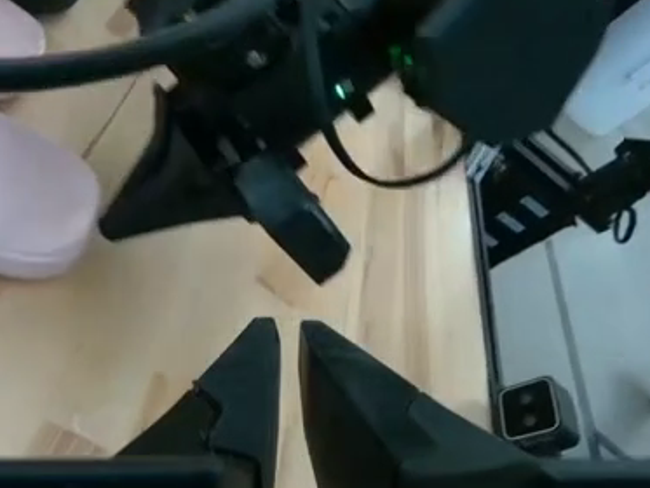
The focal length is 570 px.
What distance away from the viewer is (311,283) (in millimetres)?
411

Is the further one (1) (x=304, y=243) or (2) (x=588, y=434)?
(2) (x=588, y=434)

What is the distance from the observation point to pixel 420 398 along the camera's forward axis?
7.6 cm

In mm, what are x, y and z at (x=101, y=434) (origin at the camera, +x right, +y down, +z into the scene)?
(-106, 92, 256)

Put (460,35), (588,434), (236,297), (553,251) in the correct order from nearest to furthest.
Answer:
1. (460,35)
2. (236,297)
3. (588,434)
4. (553,251)

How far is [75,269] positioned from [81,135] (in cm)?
9.8

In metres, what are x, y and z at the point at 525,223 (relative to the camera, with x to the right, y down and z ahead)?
(0.281, -0.029, 0.858)

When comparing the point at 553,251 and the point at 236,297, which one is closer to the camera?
the point at 236,297

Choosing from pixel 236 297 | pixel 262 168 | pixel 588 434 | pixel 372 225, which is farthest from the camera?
pixel 588 434

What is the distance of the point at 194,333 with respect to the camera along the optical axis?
322 mm

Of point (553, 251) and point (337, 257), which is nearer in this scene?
point (337, 257)

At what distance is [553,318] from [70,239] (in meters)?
2.67

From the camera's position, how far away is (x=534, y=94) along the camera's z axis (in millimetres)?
210

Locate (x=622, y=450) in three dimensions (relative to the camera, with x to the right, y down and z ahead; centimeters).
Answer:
(118.7, 83.6, 247.0)

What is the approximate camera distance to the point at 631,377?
2889 mm

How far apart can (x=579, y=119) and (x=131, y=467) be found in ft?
15.37

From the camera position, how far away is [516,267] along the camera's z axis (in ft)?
8.95

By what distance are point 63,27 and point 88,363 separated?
25.0cm

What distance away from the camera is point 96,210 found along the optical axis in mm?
317

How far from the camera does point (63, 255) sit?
0.29 m

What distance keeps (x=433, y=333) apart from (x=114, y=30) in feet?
1.15

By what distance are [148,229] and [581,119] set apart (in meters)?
4.49

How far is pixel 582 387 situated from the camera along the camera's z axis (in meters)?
2.54
